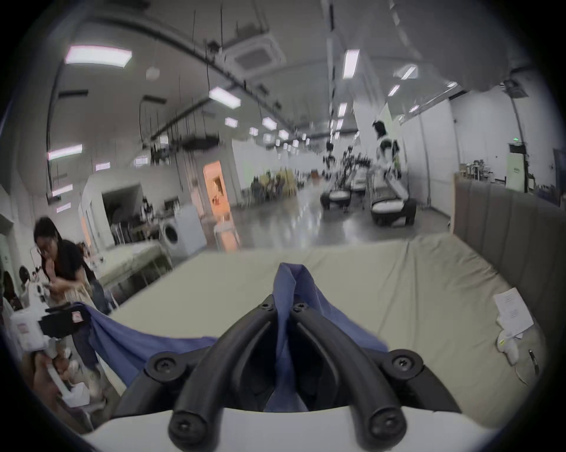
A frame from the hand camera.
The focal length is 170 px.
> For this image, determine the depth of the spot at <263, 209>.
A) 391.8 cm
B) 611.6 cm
B
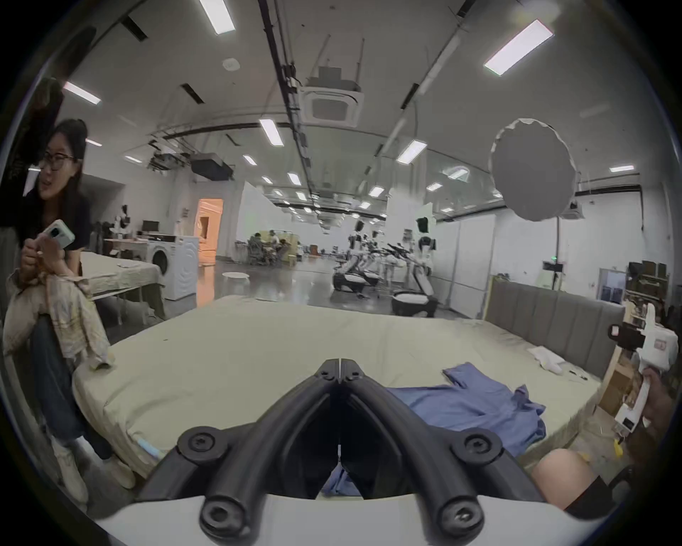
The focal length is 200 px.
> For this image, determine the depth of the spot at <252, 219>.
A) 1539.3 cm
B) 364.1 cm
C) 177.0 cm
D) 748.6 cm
D
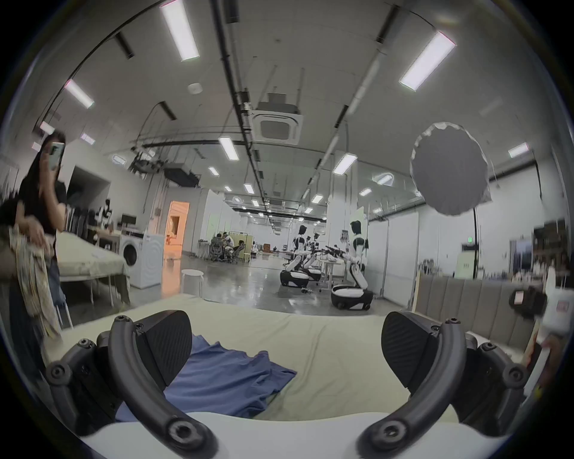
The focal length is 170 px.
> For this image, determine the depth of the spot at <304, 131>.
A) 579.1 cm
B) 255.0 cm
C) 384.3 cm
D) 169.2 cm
A
